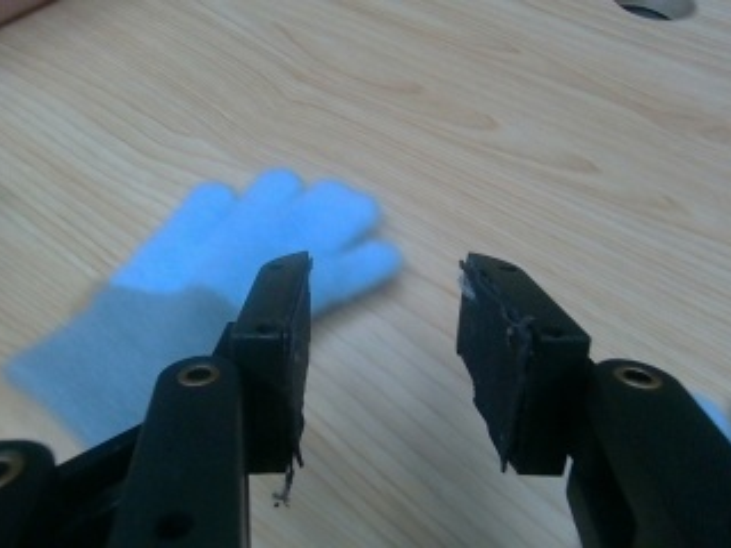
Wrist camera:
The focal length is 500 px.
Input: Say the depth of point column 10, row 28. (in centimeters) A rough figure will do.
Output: 27 centimeters.
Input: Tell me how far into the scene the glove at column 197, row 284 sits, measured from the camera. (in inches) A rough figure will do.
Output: 6 inches.
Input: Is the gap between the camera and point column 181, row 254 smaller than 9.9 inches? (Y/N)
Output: Y.
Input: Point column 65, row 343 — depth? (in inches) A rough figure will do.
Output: 6 inches.
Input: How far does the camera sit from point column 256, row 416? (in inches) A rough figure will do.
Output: 3 inches.
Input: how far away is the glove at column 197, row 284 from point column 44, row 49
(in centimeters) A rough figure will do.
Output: 20 centimeters.
